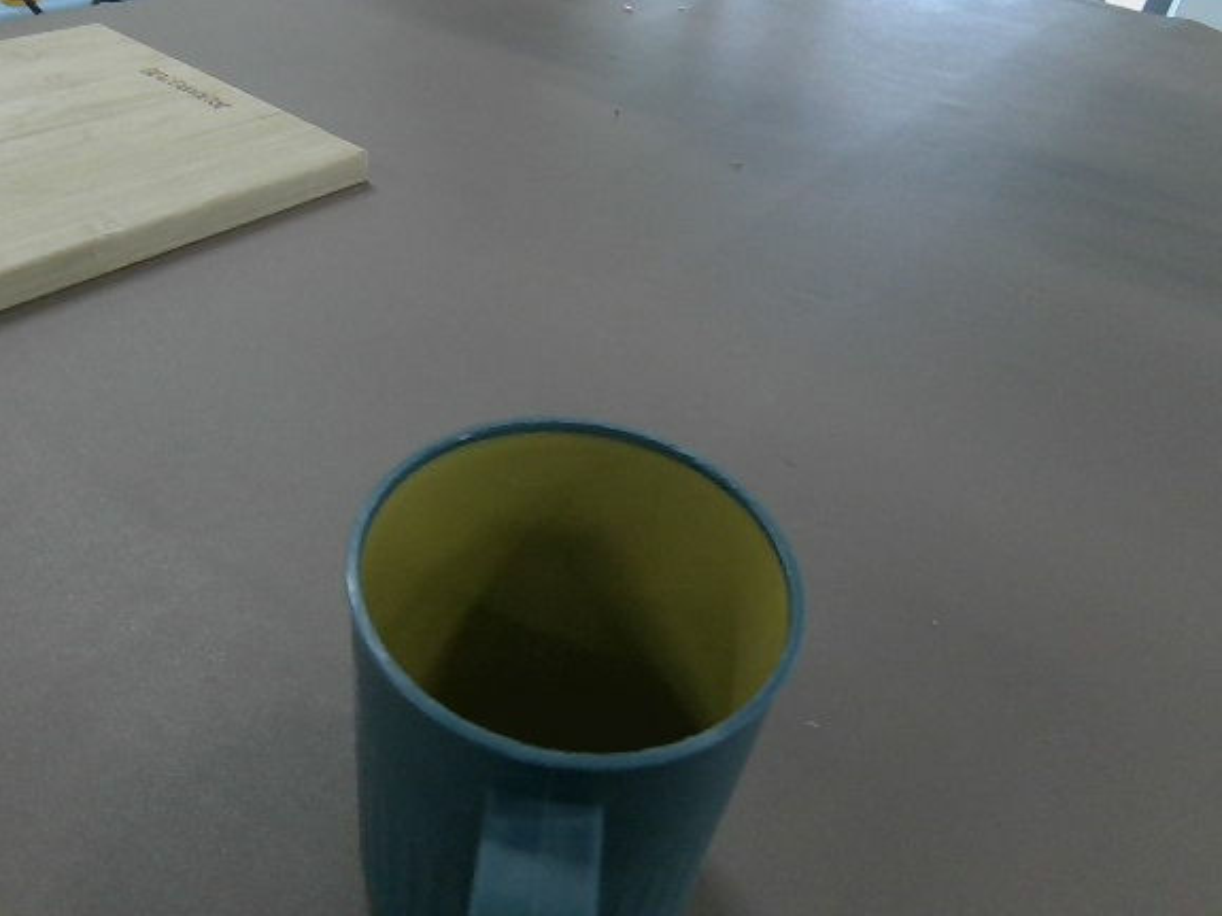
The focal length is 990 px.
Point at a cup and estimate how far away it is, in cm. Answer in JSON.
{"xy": [576, 602], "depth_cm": 22.7}
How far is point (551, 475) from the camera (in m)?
0.210
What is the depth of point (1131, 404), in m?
0.423
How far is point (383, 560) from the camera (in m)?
0.188
